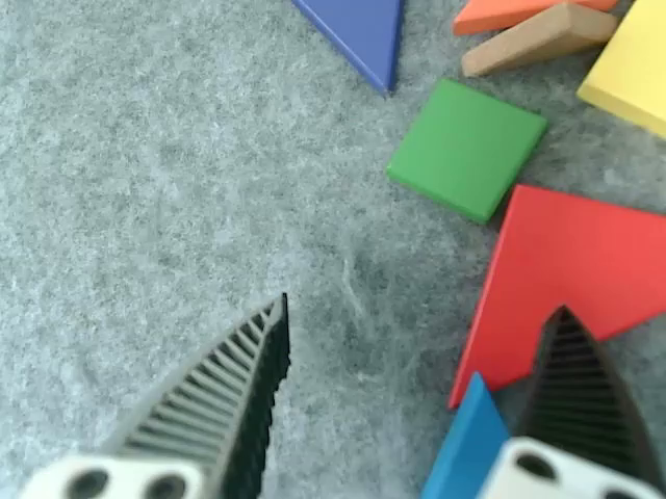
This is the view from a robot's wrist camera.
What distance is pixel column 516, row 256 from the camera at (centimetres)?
13.2 centimetres
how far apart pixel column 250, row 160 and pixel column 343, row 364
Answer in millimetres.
79 millimetres
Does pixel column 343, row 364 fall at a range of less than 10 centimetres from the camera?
no
